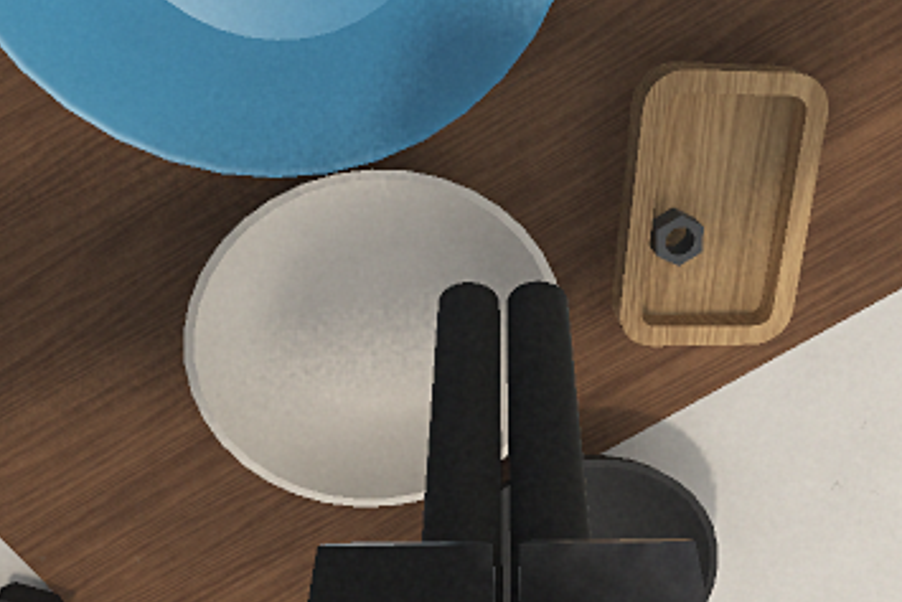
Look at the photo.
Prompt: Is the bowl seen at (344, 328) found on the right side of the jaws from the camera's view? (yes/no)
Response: No

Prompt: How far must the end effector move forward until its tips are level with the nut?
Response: 12.3 cm

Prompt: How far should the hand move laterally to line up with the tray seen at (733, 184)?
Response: 8.0 cm to the right

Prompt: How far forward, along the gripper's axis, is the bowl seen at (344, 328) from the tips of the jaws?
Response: 10.3 cm

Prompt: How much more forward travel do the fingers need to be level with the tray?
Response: 13.5 cm

